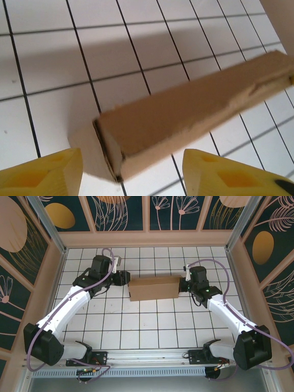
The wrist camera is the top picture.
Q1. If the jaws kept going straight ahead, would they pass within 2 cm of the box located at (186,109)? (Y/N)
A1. N.

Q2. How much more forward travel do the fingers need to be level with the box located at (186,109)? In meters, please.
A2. 0.073

